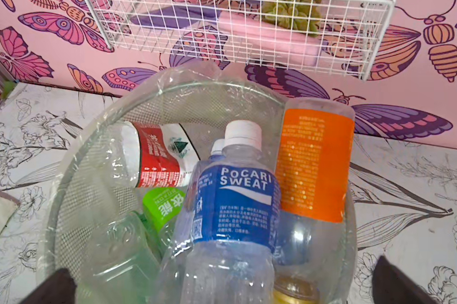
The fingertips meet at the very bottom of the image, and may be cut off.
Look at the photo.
end effector approach distance the bottle seen at <226, 237>: 3 inches
